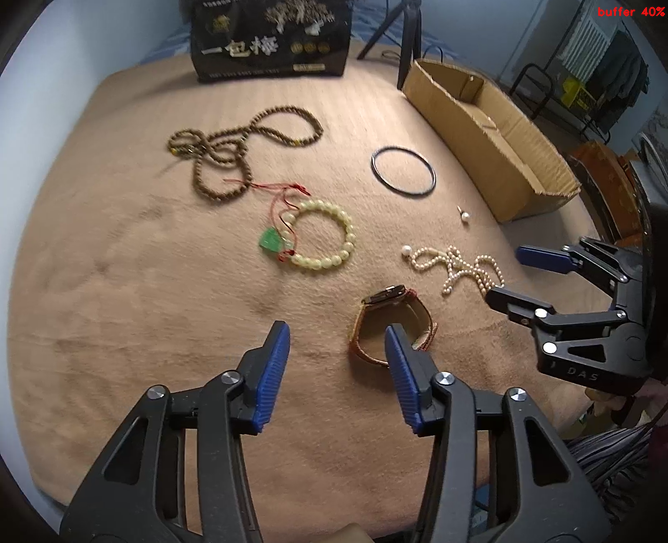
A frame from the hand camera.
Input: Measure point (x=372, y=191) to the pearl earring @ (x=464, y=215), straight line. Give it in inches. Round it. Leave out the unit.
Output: 4
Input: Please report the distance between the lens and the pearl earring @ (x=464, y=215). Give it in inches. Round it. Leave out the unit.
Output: 9
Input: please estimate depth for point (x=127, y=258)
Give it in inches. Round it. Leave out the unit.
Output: 7
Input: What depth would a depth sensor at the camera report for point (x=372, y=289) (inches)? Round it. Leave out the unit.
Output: 8
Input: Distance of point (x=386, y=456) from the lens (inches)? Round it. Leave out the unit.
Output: 6
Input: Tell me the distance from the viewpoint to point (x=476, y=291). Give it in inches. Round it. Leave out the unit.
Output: 8
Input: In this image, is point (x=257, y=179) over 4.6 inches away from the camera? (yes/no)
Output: yes
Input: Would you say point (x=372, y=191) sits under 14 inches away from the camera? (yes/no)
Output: yes
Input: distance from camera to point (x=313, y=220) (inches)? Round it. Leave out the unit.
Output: 8
